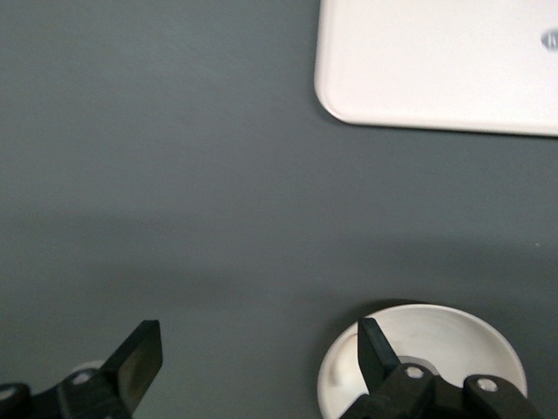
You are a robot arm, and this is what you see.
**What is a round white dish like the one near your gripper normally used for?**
Holding or serving food.

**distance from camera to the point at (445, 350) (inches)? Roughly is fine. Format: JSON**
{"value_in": 14}

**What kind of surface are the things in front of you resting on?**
They are resting on a plain, smooth, dark grey surface.

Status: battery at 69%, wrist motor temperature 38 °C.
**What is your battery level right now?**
My battery is at 69%.

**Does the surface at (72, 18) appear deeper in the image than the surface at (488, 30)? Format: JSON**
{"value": true}

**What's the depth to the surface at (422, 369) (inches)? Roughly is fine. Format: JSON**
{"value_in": 4}

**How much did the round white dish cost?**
Can't tell from a photo.

